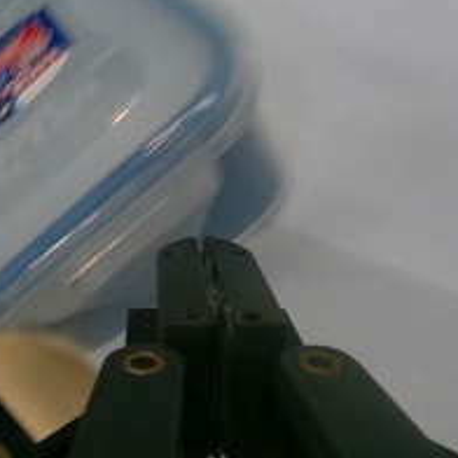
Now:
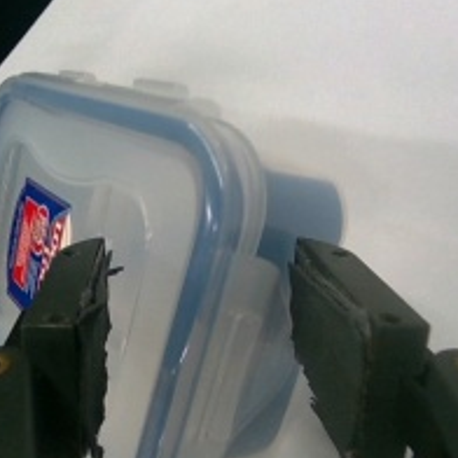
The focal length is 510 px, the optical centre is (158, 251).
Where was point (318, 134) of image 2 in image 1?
out of view
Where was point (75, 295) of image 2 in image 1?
on the gripper
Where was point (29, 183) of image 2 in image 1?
moved
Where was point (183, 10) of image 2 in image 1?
out of view
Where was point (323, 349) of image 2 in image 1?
on the gripper
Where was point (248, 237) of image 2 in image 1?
moved
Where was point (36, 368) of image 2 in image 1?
on the gripper
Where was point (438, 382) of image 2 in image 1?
on the gripper
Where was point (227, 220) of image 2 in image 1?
moved
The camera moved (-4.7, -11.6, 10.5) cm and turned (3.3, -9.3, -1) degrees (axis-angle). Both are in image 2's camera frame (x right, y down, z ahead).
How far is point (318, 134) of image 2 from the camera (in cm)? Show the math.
In image 1: out of view, so can't triangulate
Estimated depth: about 18.4 cm
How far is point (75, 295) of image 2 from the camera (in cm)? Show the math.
In image 1: it moves with the camera, so can't triangulate
Estimated depth: about 7.8 cm
